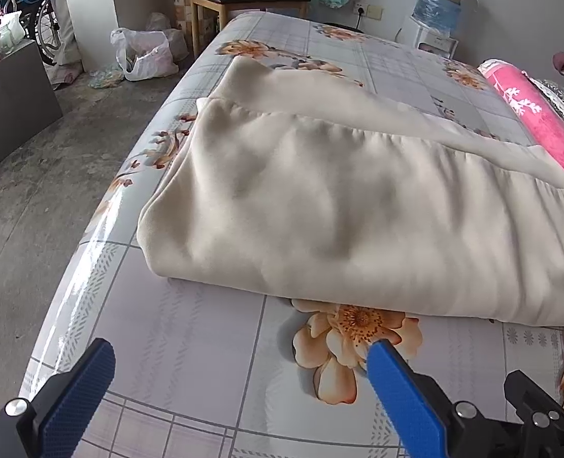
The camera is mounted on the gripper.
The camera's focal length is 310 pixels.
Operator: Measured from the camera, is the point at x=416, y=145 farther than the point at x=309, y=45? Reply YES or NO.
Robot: NO
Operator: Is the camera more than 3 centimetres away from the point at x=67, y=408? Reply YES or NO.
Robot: YES
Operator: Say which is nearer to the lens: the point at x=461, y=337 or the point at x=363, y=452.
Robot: the point at x=363, y=452
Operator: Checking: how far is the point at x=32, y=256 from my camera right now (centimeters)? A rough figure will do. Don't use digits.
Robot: sixty-seven centimetres
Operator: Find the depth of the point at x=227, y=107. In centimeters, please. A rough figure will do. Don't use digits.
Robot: twenty-five centimetres
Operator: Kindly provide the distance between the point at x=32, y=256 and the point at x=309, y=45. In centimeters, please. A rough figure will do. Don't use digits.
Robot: eighty-seven centimetres
